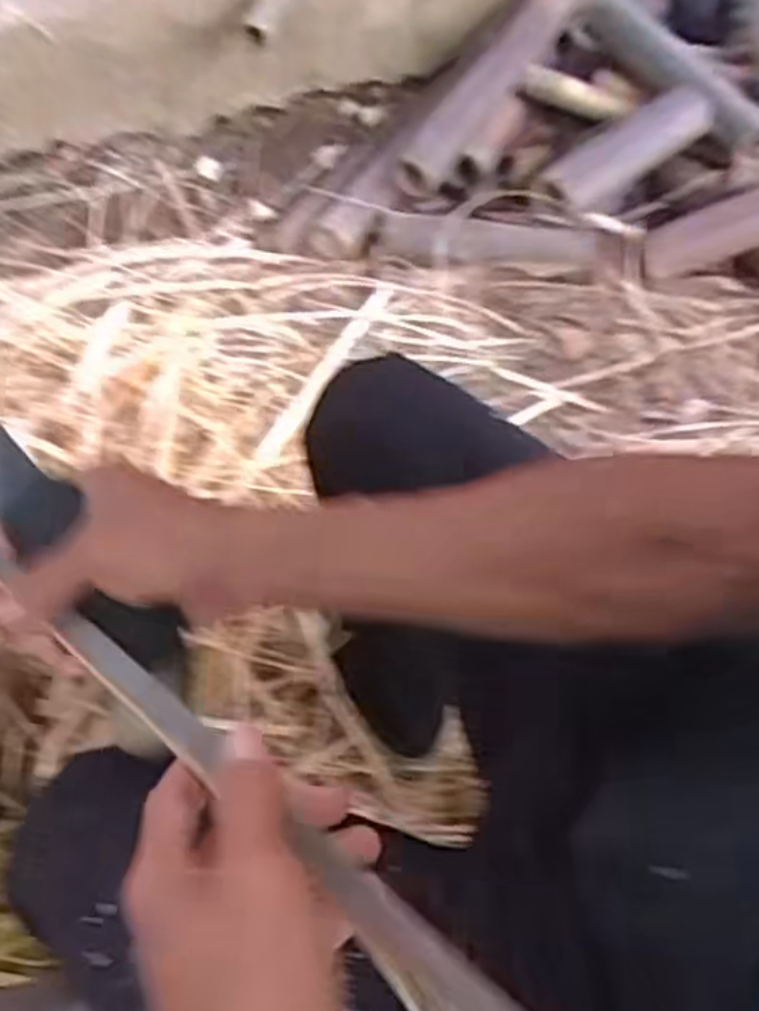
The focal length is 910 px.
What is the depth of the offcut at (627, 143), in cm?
140.7
